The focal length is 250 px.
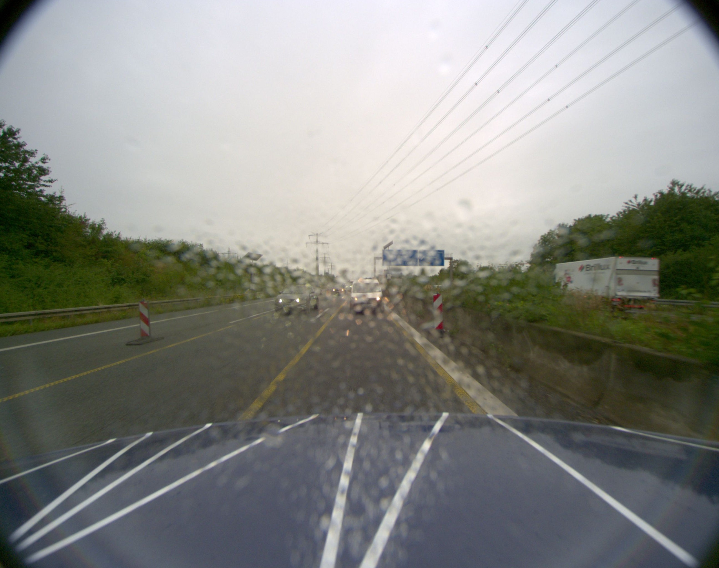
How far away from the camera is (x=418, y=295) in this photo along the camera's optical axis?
12420mm

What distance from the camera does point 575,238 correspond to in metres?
37.1

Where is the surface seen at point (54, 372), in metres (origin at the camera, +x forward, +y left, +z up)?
(5.24, 6.36, -1.78)

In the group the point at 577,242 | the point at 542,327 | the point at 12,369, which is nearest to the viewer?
the point at 542,327

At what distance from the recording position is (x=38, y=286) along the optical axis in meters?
13.8

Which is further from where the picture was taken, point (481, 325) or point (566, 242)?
point (566, 242)

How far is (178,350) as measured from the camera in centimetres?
679

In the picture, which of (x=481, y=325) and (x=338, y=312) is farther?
(x=338, y=312)

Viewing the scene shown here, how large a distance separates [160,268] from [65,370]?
86.5 ft

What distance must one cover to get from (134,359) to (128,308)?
10.9 meters

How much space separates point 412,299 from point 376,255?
53207 millimetres

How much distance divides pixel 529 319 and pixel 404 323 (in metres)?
6.15

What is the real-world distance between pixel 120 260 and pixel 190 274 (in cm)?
811

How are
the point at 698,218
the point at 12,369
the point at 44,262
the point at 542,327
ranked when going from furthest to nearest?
the point at 698,218 > the point at 44,262 > the point at 12,369 > the point at 542,327

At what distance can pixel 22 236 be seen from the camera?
1447 centimetres

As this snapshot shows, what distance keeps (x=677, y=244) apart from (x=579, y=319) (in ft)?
105

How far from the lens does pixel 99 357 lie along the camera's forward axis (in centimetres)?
634

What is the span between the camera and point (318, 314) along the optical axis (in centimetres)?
1405

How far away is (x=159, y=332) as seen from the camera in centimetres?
965

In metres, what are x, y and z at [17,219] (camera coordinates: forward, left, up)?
(14.44, 19.65, 3.83)

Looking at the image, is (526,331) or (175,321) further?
(175,321)

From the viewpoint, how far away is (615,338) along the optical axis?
11.1ft

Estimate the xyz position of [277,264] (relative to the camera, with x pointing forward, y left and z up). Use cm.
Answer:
(7263, 2391, 648)
